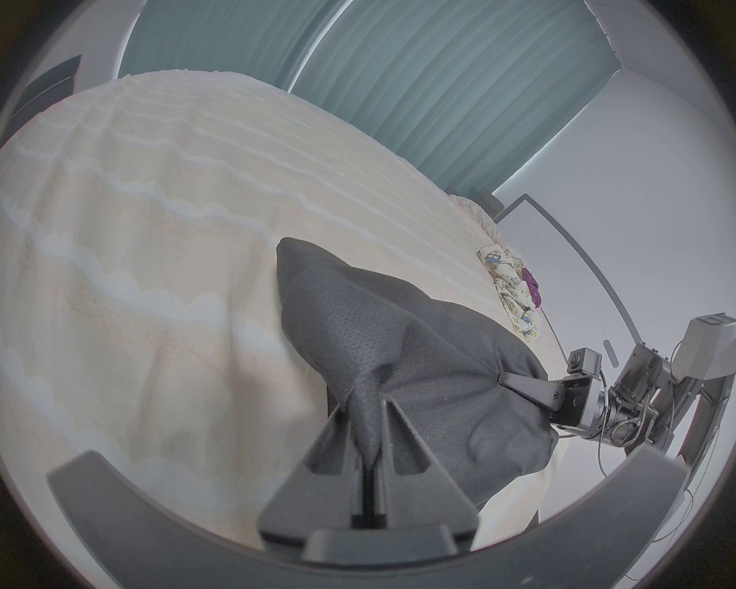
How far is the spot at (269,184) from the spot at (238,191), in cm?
roughly 3.9 cm
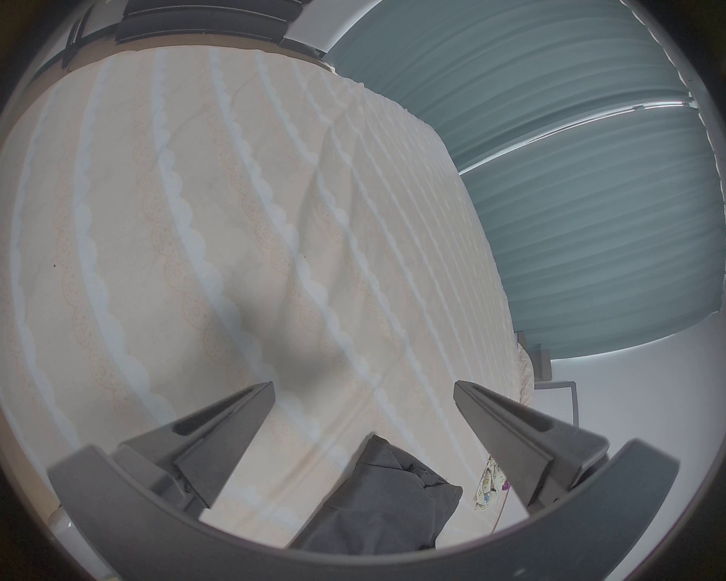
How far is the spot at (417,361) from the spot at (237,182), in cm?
roughly 28.9 cm
